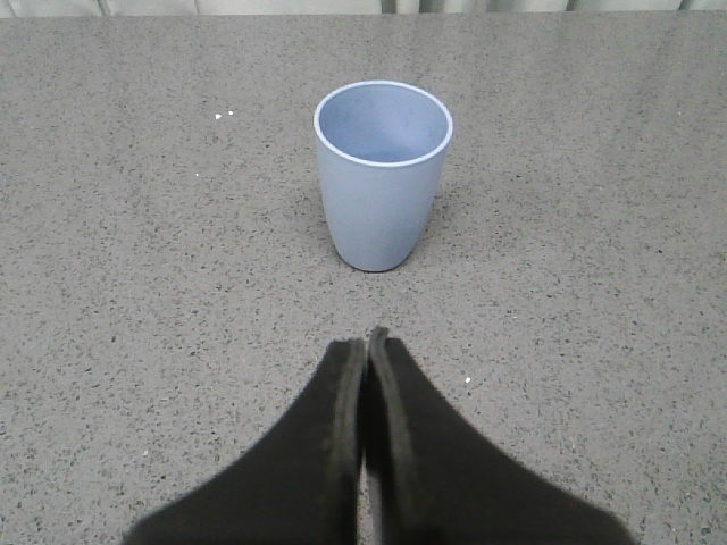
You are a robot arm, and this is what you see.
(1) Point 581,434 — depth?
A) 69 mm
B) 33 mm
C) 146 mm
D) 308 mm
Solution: D)
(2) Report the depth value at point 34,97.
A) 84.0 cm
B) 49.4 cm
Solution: B)
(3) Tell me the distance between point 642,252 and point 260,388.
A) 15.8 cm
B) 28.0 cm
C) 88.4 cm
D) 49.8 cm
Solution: B)
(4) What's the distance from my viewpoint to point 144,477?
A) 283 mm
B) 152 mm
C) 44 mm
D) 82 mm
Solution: A)
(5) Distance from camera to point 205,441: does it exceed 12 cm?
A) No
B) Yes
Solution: B)
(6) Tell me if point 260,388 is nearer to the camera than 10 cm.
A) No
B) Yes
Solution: A)
